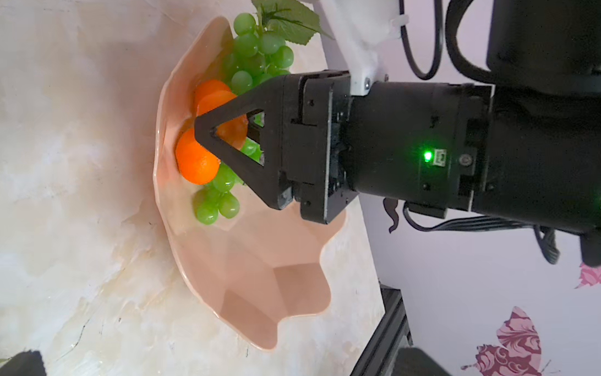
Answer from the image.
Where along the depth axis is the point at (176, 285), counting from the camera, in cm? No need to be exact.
Approx. 29 centimetres
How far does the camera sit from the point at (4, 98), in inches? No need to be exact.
Approx. 7 inches
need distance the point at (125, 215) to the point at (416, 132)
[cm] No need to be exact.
Approx. 20 centimetres
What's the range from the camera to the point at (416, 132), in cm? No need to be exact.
Approx. 19 centimetres
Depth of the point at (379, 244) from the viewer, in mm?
Approx. 739 millimetres
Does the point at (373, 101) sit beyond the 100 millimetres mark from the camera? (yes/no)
Yes
